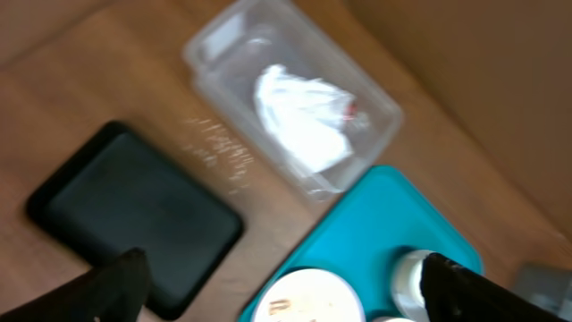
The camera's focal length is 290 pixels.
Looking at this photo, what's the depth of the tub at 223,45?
0.504 m
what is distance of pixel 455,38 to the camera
0.497 m
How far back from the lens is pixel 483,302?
0.066 m
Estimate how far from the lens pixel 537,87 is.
0.454 m
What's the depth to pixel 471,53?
0.493 m
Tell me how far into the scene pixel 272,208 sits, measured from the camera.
0.507 m
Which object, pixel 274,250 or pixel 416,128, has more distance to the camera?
pixel 416,128
